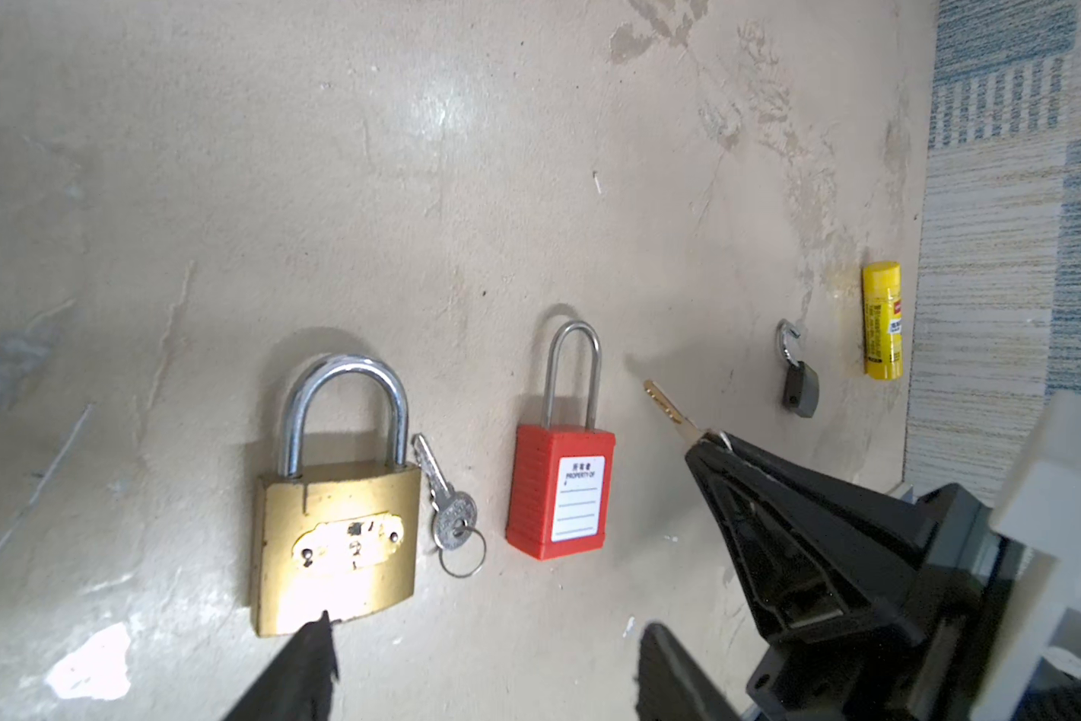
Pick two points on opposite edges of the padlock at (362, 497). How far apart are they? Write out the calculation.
True size ~ 4.7 cm
Endpoints: (257, 493), (421, 500)
Apparent size = sqrt((421 - 257)**2 + (500 - 493)**2) = 164 px
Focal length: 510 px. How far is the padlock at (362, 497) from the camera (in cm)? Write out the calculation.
Depth = focal length * true size / apparent size = 510 * 4.7 / 164 = 14.6 cm
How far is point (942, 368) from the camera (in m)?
0.597
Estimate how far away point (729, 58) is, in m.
0.287
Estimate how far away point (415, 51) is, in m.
0.165
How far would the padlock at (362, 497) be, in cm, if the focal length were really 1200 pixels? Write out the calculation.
Depth = focal length * true size / apparent size = 1200 * 4.7 / 164 = 34.4 cm
